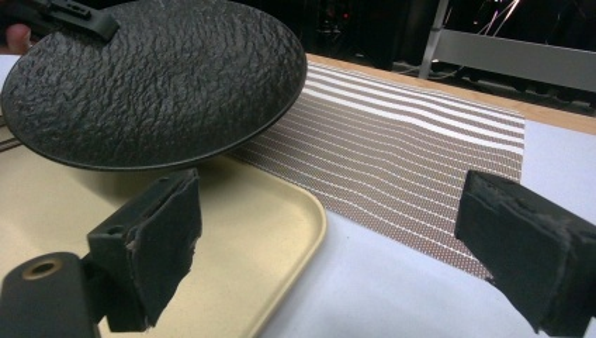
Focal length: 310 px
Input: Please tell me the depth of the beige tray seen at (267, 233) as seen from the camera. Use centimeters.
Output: It's roughly 19.6 cm from the lens.
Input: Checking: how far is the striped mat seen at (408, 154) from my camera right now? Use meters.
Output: 0.268 m from the camera.
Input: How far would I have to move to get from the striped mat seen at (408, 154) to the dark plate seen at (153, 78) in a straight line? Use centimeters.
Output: 21.8 cm
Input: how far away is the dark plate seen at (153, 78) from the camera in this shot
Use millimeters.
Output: That's 235 mm.
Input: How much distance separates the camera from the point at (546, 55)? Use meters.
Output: Maybe 1.308 m.
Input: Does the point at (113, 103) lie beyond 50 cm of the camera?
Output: No.
